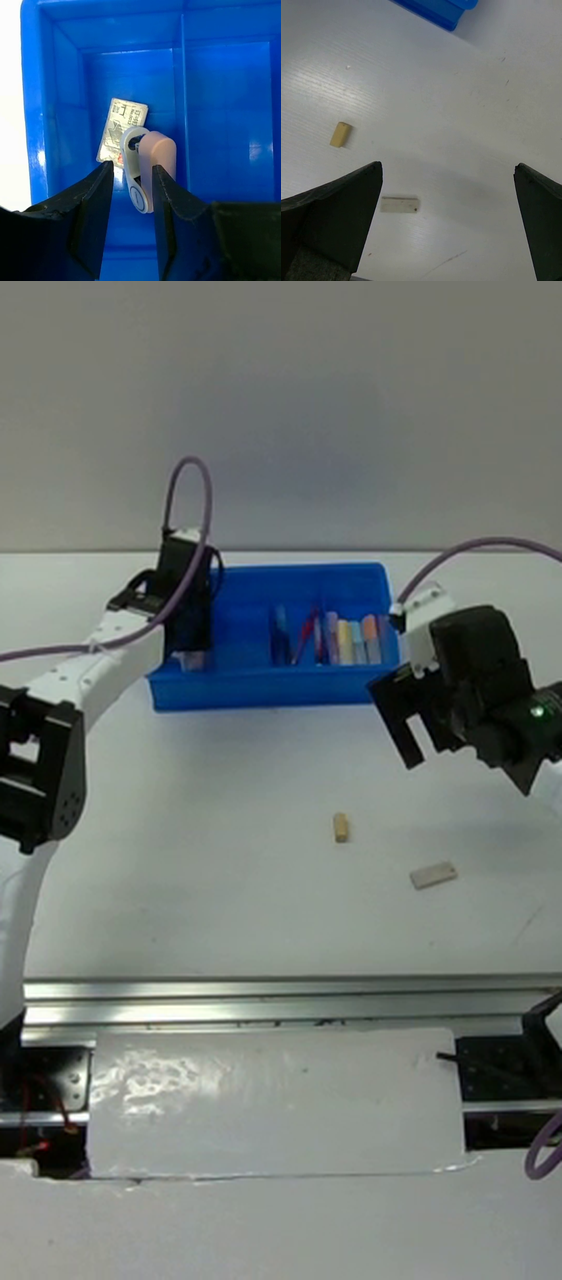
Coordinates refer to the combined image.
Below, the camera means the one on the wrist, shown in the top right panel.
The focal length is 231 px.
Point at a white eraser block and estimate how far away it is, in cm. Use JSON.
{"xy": [400, 205], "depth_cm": 33.8}
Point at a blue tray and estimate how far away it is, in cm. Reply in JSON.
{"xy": [440, 9], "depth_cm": 29.5}
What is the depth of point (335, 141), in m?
0.299
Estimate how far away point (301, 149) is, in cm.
30.7
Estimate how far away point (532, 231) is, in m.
0.114
